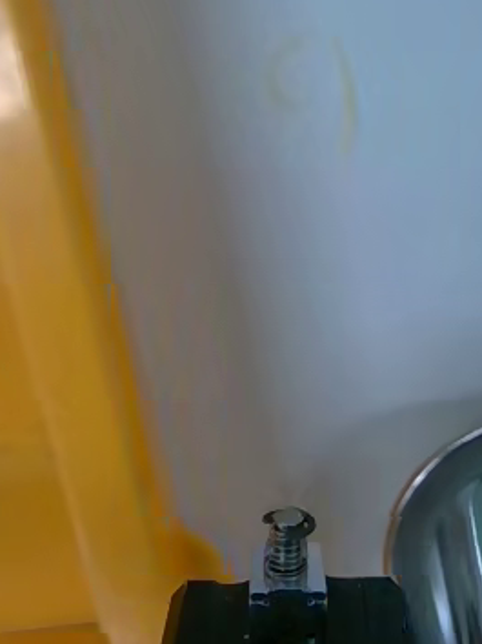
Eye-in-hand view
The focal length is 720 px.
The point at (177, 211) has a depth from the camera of 20.3 cm.
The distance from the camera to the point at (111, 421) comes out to 14.9 cm.
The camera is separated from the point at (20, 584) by 24.4 cm.
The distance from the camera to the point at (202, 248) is 20.5 cm.
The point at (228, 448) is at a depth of 22.3 cm.
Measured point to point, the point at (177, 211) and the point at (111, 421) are 7.4 cm apart.
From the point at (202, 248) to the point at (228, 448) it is 6.2 cm.
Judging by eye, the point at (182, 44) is 18.9 cm from the camera.
